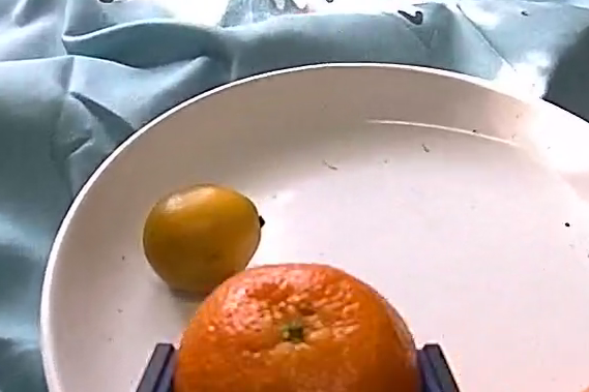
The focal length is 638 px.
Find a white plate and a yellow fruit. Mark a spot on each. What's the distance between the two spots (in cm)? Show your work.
White plate: at (502, 200), depth ≈ 27.7 cm
Yellow fruit: at (200, 238), depth ≈ 21.2 cm
Gap in the image plane ≈ 12.6 cm
Depth gap = 27.7 - 21.2 = 6.5 cm
Straight-line distance = √(gap in the image plane² + depth gap²) = √(12.6² + 6.5²) = 14.2 cm
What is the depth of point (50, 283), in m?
0.194
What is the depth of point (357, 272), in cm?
24.5
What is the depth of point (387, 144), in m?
0.295
